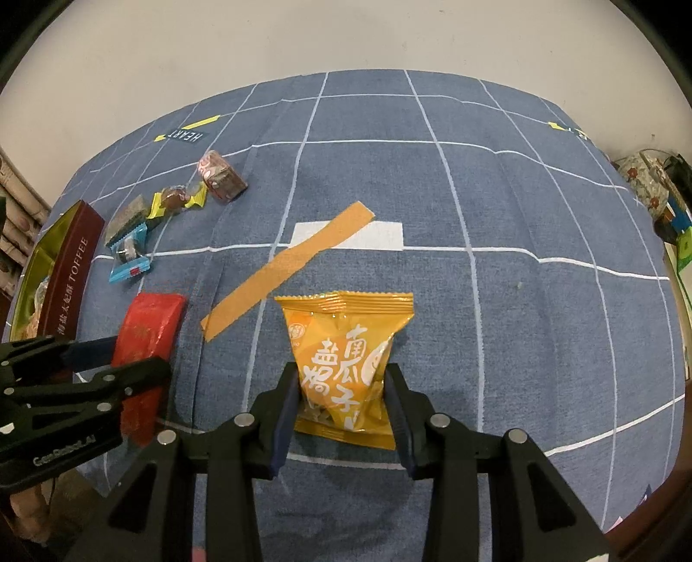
Operator: 700 millimetres: is pixel x=179, y=107 farther than that from the camera? Return a boolean.
Robot: False
Operator: 70 millimetres: is the blue cloth located at x=519, y=208 farther than that from the camera? Return a boolean.
Robot: True
Operator: 380 millimetres: is pixel x=514, y=182 farther than that from the camera? Return a boolean.
Robot: False
Operator: 500 millimetres: is pixel x=443, y=151 farther than that from the camera? Return a boolean.
Robot: False
Operator: 300 millimetres: is the orange packet located at x=346, y=346 farther than that from the camera? Return a boolean.
Robot: False
Operator: 400 millimetres: is pixel x=477, y=115 farther than that from the camera? Return a boolean.
Robot: False
Operator: What's the z-distance of pixel x=344, y=378 from the camera?
Robot: Pixel x=344, y=378 sits about 106 millimetres away.
